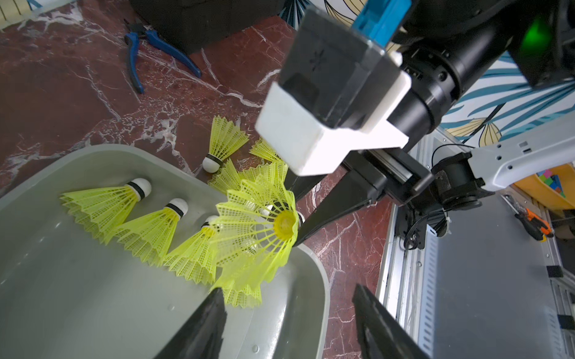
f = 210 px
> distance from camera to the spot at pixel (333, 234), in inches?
14.9 in.
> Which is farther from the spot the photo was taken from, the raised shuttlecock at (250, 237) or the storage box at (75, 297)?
The storage box.
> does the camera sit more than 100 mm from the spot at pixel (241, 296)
Yes.
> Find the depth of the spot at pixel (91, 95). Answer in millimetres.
316 mm.
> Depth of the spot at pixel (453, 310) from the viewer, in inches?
16.0 in.
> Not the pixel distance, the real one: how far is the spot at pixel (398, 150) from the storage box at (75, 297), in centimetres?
35.0 cm.
